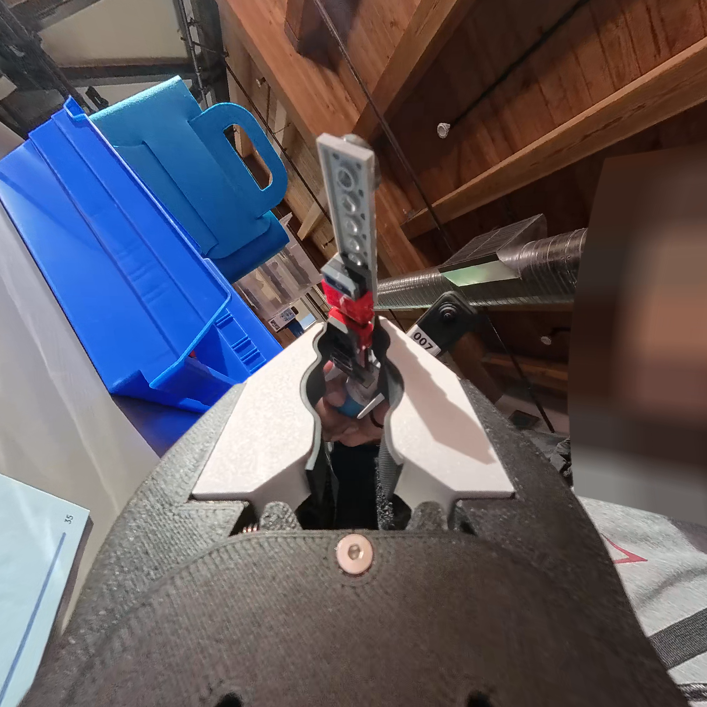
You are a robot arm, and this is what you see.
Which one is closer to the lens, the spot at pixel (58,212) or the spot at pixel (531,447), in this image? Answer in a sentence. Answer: Depth-wise, of the spot at pixel (58,212) and the spot at pixel (531,447), the nearer is the spot at pixel (531,447).
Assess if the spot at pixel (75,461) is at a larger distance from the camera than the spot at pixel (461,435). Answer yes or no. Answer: yes
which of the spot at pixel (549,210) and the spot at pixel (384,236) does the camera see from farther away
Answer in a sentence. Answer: Of the spot at pixel (549,210) and the spot at pixel (384,236), the one with the larger depth is the spot at pixel (384,236).
